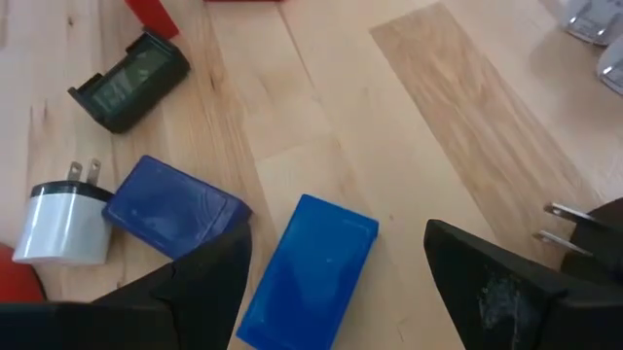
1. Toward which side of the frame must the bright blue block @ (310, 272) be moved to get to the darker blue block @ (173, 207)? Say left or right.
left
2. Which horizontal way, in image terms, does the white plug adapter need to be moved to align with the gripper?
right
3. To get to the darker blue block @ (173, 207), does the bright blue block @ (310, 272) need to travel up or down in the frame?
up
